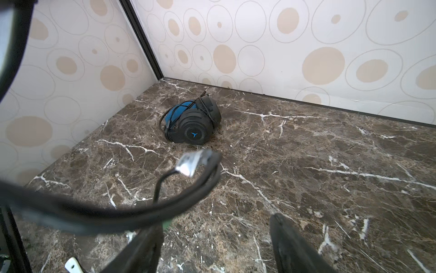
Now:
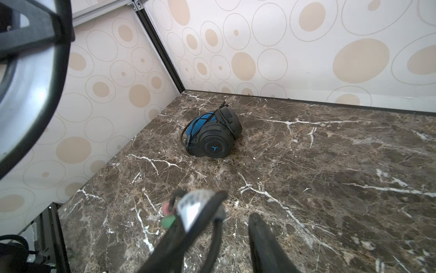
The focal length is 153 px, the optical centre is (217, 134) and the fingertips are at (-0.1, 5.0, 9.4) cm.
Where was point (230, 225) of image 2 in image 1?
[206, 205]
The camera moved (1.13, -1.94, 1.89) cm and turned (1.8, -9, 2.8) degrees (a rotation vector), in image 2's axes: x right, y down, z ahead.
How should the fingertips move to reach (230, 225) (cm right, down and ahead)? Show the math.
Match in image 1: (206, 205)
Lens distortion: small
With the camera's turn undone = (206, 205) rotated by (-1.8, 9, -2.8) degrees = (234, 211)
Shift in y = 211 − 225 = -14 px
Pixels from centre = 211 − 134 = 77 px
Depth = (focal length × move down − pixels from centre × move ahead) / shift = (153 × (-1.94) − 77 × 1.89) / (-14) = (-296.82 − 145.53) / (-14) = -442.35 / (-14) = 31.6 cm
Right of the camera ≈ 2.6 cm
Down from the camera ≈ 17.6 cm
Offset = (right, down, depth) − fingertips = (2.6, 17.6, 31.6) − (-0.1, 5.0, 9.4) = (2.7, 12.6, 22.2) cm
If I closed now, would that point be between the fingertips? no
